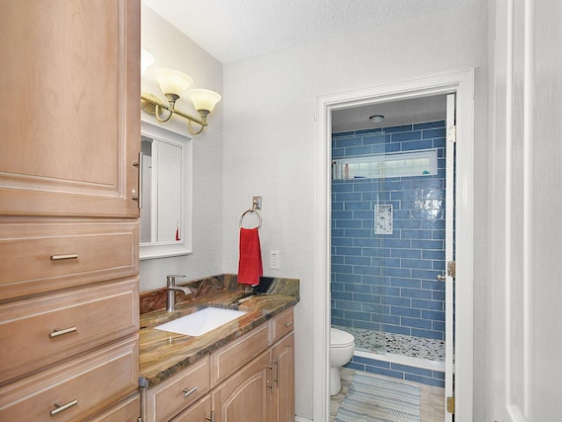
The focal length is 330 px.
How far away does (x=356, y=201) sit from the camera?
11.6 ft

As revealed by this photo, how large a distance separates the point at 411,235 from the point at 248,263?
6.37 feet

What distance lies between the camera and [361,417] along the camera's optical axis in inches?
85.8

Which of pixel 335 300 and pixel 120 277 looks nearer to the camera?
pixel 120 277

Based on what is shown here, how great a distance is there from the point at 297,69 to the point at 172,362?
1.83m

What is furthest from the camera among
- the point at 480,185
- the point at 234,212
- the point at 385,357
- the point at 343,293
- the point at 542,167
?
the point at 343,293

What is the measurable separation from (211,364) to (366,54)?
1847mm

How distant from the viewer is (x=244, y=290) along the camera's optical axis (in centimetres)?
226

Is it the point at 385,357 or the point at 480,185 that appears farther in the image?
the point at 385,357

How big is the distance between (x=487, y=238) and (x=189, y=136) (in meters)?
1.79

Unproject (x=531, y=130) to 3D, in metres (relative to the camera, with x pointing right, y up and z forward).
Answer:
(0.39, 0.12, 0.49)

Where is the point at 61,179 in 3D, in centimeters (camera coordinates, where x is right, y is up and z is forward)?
(-56, 8, 86)

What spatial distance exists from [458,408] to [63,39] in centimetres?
224

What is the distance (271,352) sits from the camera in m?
1.81

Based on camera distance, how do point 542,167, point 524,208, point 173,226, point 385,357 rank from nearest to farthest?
point 542,167
point 524,208
point 173,226
point 385,357

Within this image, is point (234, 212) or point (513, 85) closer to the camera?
point (513, 85)

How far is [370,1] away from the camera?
170 centimetres

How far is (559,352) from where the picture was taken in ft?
1.22

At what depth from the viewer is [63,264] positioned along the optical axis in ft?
2.82

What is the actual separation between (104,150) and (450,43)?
1.78 m

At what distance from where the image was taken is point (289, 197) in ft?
7.05

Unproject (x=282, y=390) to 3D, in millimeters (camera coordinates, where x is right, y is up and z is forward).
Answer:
(14, -1051, 1914)

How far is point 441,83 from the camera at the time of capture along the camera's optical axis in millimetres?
1735
